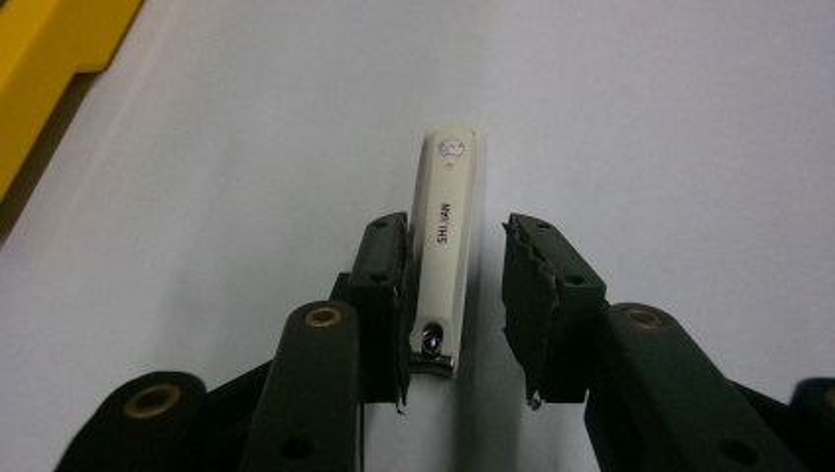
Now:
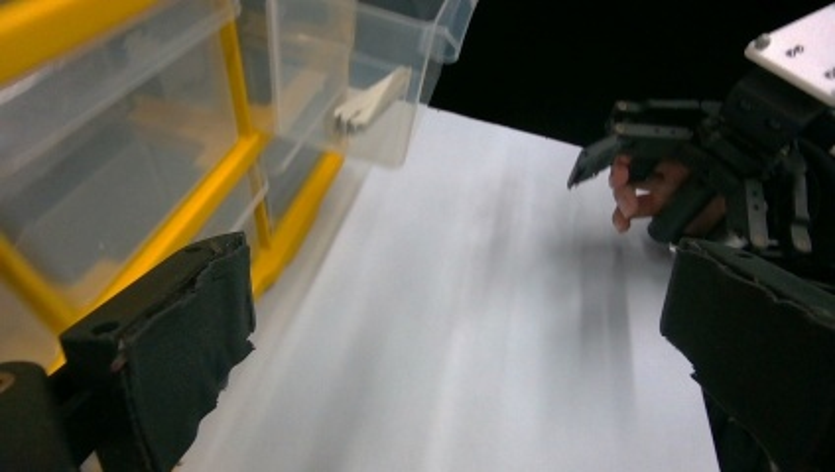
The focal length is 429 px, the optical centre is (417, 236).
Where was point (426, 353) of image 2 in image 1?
out of view
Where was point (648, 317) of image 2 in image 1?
out of view
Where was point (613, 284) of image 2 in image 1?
out of view
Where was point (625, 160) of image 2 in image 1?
out of view
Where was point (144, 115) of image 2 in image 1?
out of view
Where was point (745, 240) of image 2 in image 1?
out of view
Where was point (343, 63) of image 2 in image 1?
out of view
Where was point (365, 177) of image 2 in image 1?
out of view
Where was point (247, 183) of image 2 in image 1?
out of view
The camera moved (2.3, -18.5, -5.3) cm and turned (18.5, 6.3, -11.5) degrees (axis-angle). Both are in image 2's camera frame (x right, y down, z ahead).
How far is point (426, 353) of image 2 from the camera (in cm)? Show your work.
Same point in image 1: out of view, so can't triangulate
Depth ~ 29.6 cm
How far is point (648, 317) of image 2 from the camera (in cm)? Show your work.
Same point in image 1: out of view, so can't triangulate
Depth ~ 34.4 cm
